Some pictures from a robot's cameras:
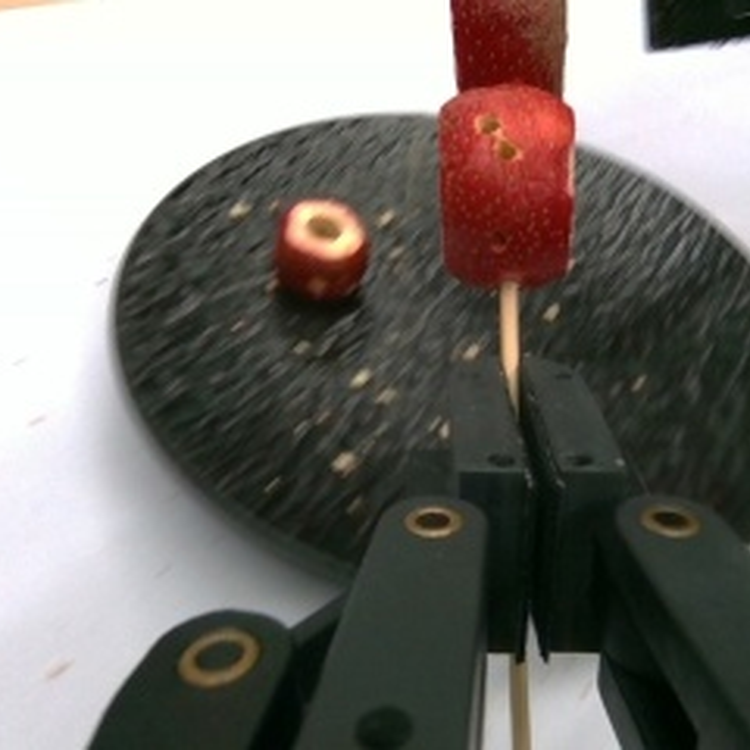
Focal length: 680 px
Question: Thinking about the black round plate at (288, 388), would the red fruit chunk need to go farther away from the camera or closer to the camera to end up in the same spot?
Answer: farther

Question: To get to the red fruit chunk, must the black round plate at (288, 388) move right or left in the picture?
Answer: right

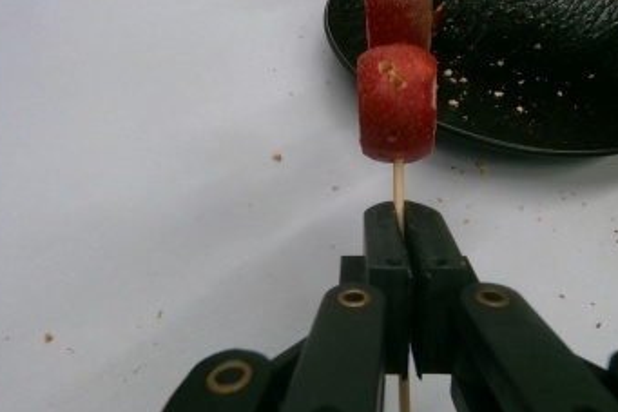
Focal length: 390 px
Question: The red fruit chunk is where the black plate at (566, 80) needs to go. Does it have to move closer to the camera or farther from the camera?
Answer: closer

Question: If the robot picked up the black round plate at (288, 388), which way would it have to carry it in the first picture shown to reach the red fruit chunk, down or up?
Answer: up

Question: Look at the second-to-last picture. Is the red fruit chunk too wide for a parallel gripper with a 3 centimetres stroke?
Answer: nope

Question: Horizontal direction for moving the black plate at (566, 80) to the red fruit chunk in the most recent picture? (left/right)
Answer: left

